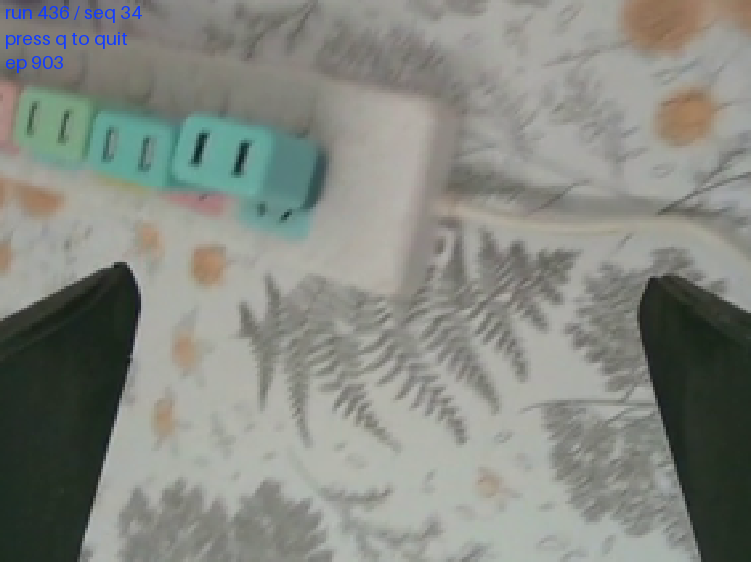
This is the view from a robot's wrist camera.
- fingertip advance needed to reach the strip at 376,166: 0.13 m.
